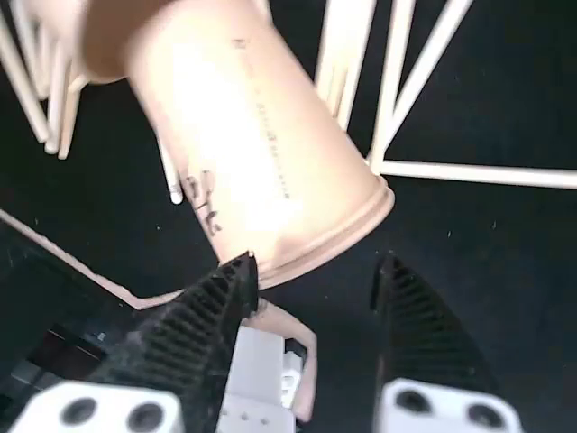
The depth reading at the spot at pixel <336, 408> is 10.6 inches.
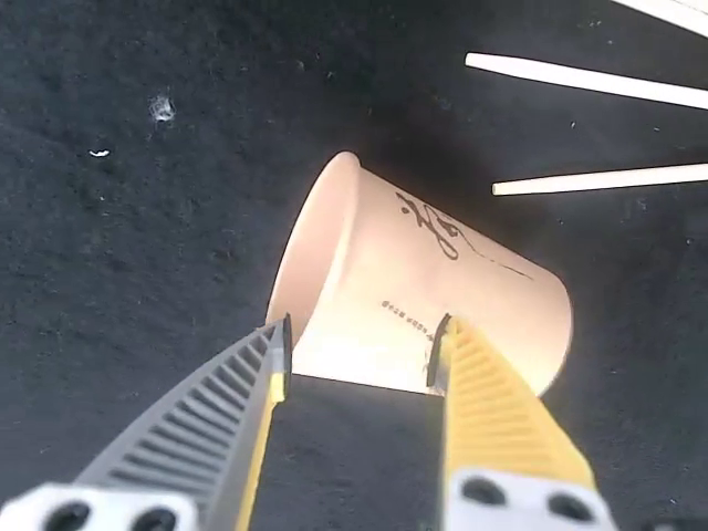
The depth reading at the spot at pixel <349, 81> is 7.1 inches.
